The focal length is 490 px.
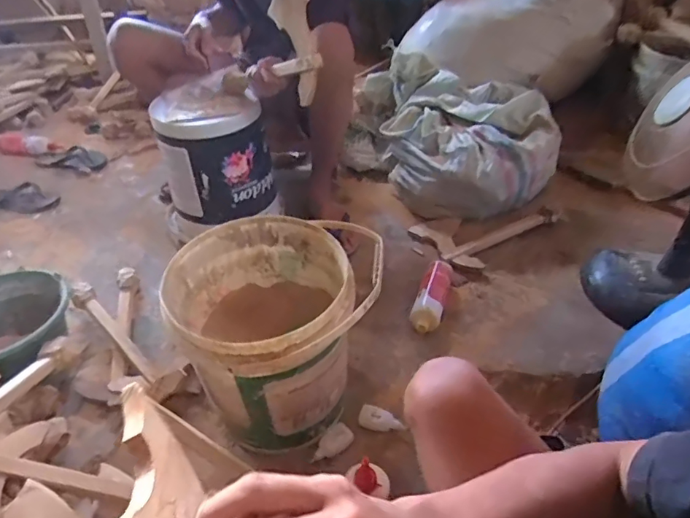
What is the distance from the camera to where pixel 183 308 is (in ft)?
2.739

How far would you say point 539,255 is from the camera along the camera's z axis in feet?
4.957

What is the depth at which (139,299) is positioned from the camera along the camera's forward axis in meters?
1.225

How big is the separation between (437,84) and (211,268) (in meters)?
0.937

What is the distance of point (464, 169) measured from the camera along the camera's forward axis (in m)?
1.298

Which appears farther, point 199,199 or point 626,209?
point 626,209

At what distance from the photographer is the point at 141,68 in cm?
125.9

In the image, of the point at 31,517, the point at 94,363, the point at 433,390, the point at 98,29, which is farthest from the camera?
the point at 98,29

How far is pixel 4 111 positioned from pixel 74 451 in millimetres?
1529

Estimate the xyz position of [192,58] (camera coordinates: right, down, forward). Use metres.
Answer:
(-0.371, -0.489, 1.206)

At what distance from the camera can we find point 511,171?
4.271ft

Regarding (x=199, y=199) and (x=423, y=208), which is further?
(x=423, y=208)

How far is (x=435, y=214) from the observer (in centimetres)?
136.1

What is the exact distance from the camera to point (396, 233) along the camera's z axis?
137.6 cm

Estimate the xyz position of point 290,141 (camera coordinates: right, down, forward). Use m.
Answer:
(-0.161, -0.348, 1.468)

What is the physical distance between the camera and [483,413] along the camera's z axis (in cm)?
49.5

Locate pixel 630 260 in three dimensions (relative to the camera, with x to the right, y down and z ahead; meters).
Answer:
(0.656, 0.004, 1.135)

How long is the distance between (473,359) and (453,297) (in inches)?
6.60

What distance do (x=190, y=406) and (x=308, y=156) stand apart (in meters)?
0.807

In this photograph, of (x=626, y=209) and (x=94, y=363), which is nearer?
(x=94, y=363)

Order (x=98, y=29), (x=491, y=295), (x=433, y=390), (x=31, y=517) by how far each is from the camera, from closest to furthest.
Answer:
(x=433, y=390), (x=31, y=517), (x=491, y=295), (x=98, y=29)

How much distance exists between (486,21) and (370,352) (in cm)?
97.6

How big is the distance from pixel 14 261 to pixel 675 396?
1508mm
